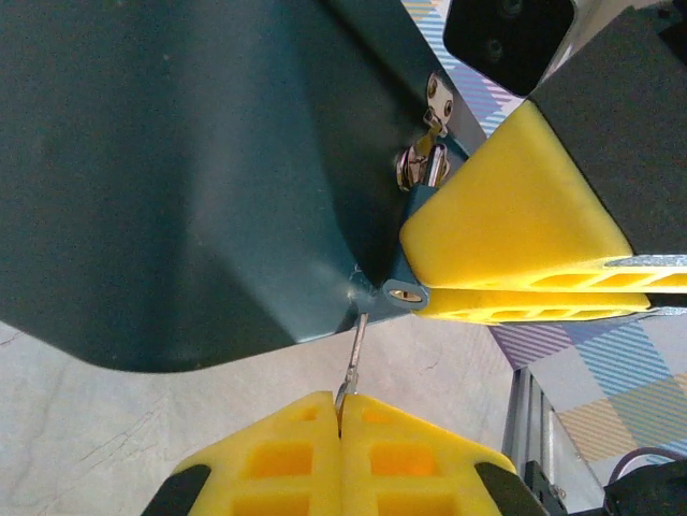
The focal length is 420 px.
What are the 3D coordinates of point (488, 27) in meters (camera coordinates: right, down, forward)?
(0.052, -0.080, 0.144)

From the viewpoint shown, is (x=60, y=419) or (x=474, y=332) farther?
(x=474, y=332)

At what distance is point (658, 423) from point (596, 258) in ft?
2.28

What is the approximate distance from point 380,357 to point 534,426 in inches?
12.93

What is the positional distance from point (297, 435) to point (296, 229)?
1.45 inches

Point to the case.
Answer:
[193, 183]

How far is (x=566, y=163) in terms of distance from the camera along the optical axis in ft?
0.25

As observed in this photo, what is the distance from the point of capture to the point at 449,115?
0.11 meters

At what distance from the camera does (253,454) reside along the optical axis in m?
0.07

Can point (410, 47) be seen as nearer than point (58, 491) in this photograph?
Yes

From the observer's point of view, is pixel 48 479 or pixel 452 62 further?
pixel 452 62

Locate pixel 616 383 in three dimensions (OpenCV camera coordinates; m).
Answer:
(0.403, 0.178, 0.602)

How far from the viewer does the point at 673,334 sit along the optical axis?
560mm

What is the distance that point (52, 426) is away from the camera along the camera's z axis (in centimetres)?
14.1

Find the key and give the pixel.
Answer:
(354, 348)

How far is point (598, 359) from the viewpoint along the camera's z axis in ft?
1.99

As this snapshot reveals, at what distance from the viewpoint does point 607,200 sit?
0.07 metres

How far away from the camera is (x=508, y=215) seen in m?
0.08

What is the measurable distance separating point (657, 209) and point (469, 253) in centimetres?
3.2
